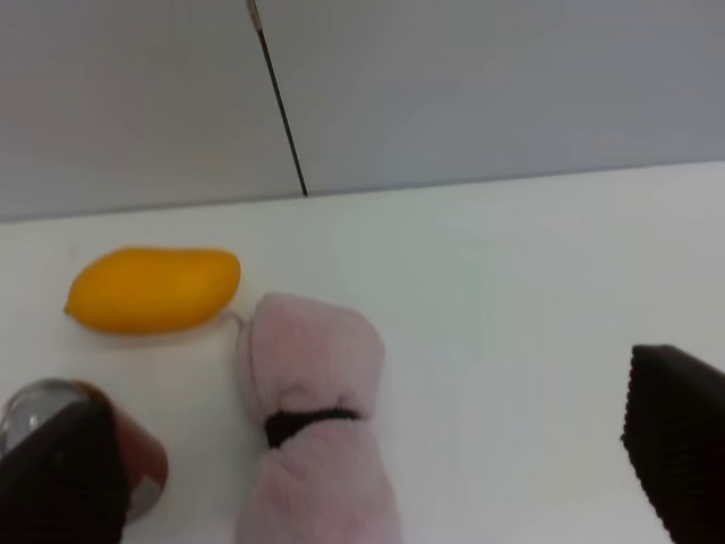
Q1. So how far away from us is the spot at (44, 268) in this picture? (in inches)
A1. Roughly 22.0 in.

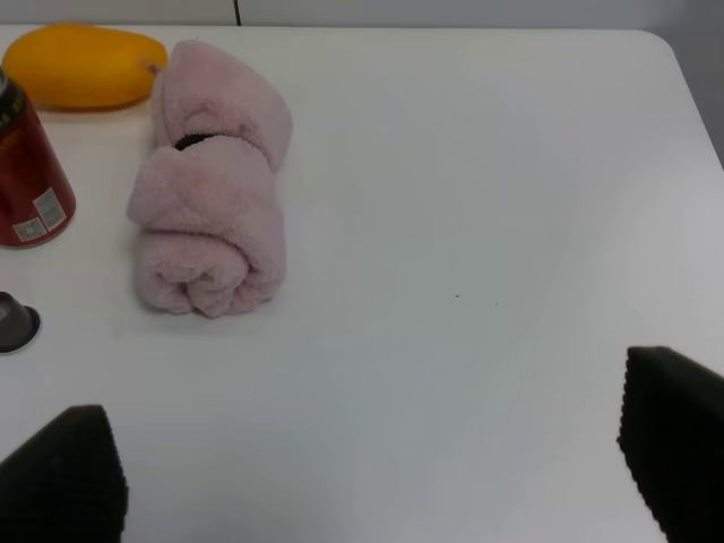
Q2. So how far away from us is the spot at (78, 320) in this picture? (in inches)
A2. Roughly 16.8 in.

